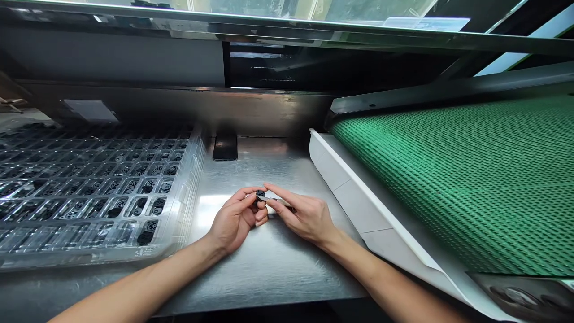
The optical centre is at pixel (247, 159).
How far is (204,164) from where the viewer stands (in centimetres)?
43.3

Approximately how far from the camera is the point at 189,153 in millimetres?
363

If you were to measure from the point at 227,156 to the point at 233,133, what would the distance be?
0.540ft

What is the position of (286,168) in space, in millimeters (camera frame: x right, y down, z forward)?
(124, 39, 443)

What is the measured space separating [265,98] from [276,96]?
0.111 ft

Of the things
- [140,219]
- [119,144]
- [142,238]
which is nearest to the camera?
[142,238]

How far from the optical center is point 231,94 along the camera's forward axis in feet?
1.323

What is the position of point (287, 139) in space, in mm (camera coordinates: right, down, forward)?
(168, -106, 573)

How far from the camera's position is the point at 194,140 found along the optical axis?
15.78 inches

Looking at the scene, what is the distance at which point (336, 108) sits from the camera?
397 mm

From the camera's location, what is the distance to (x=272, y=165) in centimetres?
44.6

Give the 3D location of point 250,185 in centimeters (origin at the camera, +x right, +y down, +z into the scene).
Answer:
(1.0, 9.3, 37.8)

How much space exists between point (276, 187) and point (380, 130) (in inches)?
11.25

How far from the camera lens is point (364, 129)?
1.056 feet

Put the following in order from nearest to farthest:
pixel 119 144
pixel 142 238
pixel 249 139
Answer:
pixel 142 238
pixel 119 144
pixel 249 139

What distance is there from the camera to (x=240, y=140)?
534 millimetres

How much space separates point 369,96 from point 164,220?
623 millimetres

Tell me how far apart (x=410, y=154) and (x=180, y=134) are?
0.528 meters

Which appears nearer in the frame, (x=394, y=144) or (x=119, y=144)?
(x=394, y=144)

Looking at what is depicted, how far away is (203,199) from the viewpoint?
1.157 ft

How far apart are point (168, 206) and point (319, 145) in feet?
1.383

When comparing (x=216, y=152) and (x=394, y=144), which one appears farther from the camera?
(x=216, y=152)

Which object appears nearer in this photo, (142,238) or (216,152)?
(142,238)
